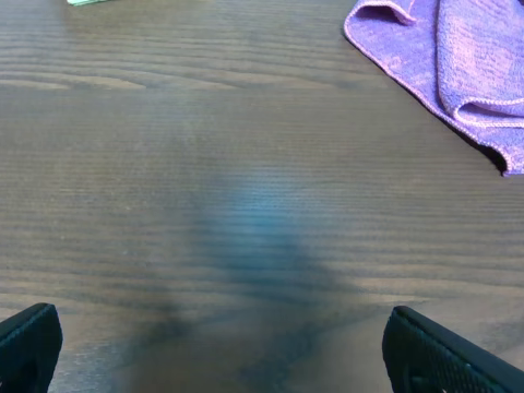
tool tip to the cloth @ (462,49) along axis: 254 millimetres
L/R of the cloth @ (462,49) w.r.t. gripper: right
